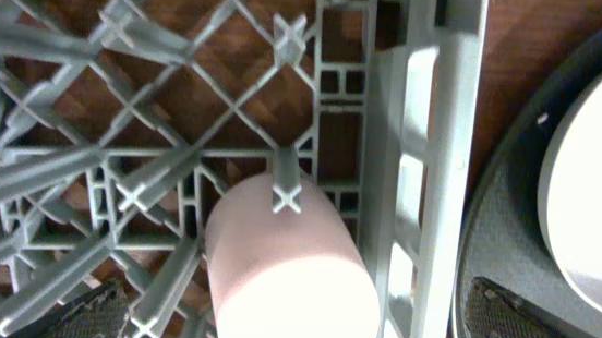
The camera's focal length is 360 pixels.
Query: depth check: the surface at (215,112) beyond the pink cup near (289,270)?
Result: yes
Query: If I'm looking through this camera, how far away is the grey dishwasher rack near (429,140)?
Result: 12.3 centimeters.
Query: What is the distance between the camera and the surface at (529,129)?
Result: Depth: 21.1 centimeters.
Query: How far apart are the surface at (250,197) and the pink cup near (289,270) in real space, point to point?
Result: Looks like 5.6 centimeters.
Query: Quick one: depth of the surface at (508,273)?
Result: I'd estimate 23.3 centimeters.
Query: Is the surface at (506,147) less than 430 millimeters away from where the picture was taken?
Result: yes
